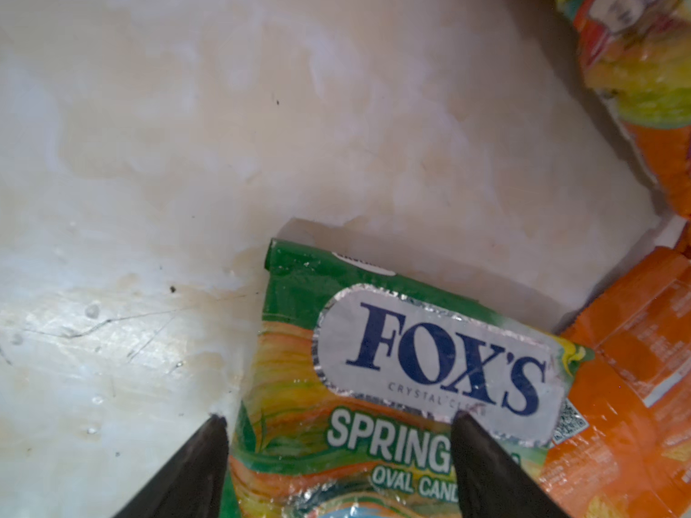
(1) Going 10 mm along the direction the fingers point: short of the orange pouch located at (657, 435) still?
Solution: yes
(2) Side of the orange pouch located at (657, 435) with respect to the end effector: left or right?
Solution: right
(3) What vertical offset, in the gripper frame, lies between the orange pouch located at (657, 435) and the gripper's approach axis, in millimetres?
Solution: 42 mm down
